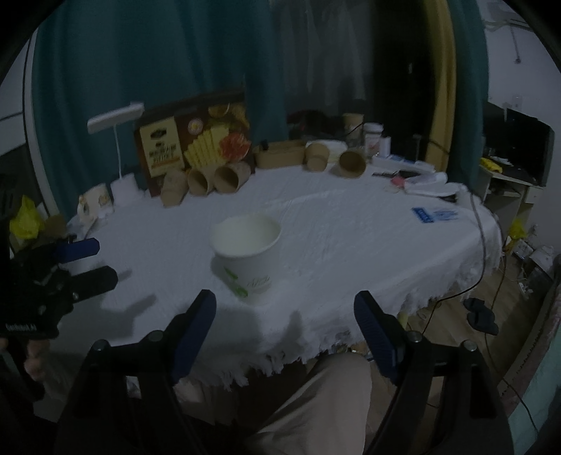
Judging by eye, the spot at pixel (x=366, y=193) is 463 mm from the camera.
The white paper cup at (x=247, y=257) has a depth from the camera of 198 mm.
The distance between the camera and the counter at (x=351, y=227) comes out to 362 mm.
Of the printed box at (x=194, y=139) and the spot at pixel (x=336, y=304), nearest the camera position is the spot at pixel (x=336, y=304).
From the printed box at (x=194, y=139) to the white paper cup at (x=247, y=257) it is 506 mm.
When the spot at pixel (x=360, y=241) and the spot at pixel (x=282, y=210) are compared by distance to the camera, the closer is the spot at pixel (x=360, y=241).
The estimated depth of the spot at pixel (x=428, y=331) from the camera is 842 mm.
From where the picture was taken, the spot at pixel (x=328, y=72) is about 795 mm away.
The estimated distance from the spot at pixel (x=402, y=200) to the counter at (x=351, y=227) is 172 mm.
